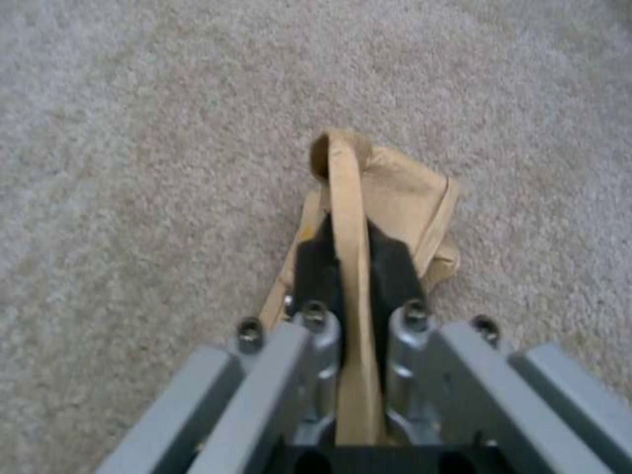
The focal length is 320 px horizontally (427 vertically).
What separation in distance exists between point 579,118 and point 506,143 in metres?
0.06

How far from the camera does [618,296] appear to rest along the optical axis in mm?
154

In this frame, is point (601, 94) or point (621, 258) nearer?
point (621, 258)

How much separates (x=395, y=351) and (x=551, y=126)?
185 millimetres

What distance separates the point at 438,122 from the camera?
19.5 centimetres

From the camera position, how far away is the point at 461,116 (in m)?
0.20

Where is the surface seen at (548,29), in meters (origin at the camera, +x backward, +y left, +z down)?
(-0.253, -0.184, -0.125)

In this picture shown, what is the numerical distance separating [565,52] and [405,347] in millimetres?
257

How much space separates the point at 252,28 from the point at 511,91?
0.18 metres

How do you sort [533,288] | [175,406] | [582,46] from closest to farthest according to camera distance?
[175,406]
[533,288]
[582,46]

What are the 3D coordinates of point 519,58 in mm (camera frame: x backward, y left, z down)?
(-230, -147, -98)

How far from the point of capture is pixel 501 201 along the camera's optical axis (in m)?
0.17

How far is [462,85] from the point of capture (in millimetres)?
210

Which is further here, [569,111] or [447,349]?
[569,111]

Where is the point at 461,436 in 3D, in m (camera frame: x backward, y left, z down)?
(-0.075, -0.034, 0.035)

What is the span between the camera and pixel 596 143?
0.20 m

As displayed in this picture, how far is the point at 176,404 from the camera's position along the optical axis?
65mm

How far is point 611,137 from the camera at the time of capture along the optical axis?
0.20 m

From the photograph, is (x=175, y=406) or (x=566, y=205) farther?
(x=566, y=205)

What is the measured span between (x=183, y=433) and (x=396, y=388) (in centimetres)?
5.9

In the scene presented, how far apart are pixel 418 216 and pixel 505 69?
0.13m

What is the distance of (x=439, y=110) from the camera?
19.9cm

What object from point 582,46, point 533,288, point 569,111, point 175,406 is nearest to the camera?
point 175,406
